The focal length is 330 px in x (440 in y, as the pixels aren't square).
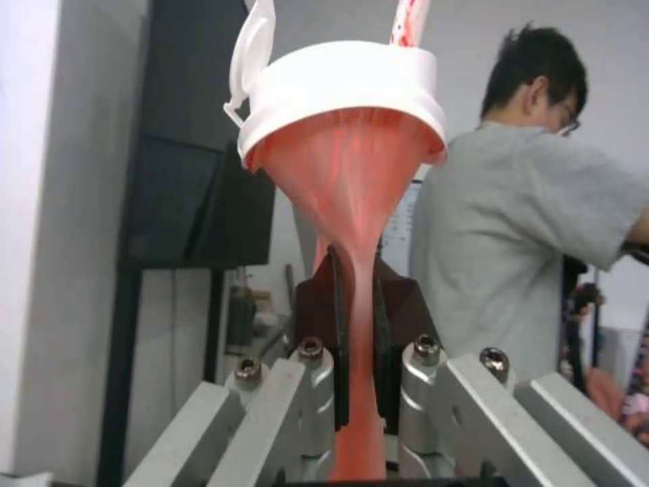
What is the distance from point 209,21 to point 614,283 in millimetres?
2860

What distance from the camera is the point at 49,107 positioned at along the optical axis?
60.9cm

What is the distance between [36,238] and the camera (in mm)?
607

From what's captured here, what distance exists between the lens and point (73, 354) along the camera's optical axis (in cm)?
70.2

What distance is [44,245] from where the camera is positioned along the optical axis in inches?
24.45

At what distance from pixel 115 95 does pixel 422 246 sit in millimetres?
784

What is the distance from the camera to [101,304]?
757 millimetres

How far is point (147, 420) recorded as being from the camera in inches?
37.94

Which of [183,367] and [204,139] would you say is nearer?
[204,139]

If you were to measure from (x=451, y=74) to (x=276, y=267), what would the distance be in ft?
5.73

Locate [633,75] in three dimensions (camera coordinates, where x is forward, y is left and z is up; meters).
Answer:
(2.307, -2.160, 0.915)

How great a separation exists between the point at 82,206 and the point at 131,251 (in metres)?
0.23

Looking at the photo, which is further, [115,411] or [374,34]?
[374,34]

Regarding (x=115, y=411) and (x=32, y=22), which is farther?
(x=115, y=411)

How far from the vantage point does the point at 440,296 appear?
0.76 m

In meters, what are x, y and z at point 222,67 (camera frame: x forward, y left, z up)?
(0.841, 0.270, 0.348)

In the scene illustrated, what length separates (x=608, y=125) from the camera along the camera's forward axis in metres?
2.32
